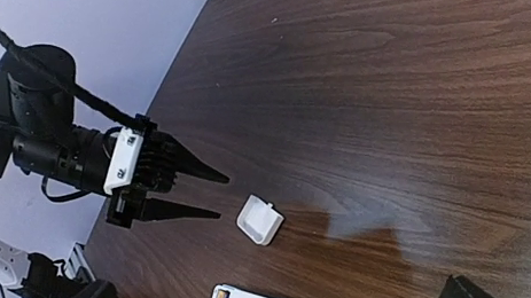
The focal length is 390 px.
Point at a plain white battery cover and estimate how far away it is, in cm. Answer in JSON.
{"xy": [259, 219], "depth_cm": 39.4}
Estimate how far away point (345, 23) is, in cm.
46.7
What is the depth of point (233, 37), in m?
0.695
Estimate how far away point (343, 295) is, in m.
0.282
